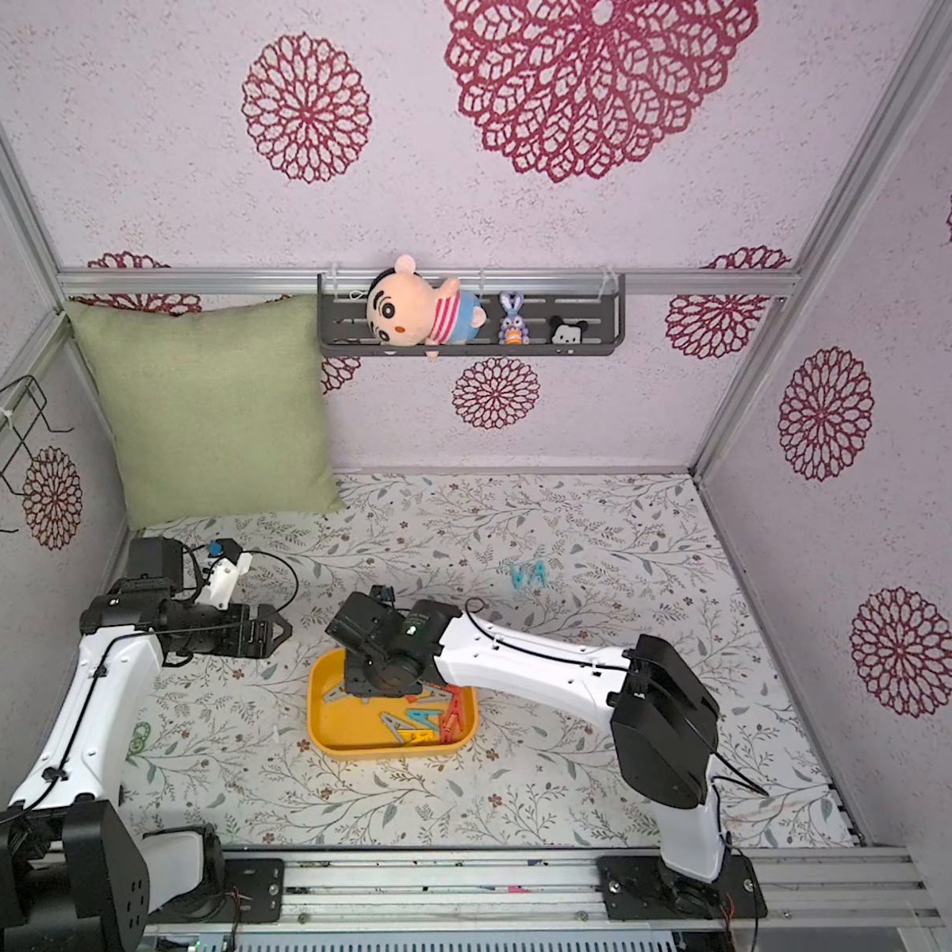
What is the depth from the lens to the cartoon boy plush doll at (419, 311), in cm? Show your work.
Edge pixels: (370, 282), (468, 340)
Physical size ≈ 17.0 cm
Size in pixels = √((468 − 370)² + (340 − 282)²) = 114 px
Focal length ≈ 590 px
Depth = focal length × physical size / size in pixels = 590 × 17.0 / 114 = 88.0 cm
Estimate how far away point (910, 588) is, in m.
0.79
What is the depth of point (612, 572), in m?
1.09
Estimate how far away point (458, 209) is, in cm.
89.0
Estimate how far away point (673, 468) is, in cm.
127.5
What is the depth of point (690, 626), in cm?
101.3
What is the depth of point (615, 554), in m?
1.11
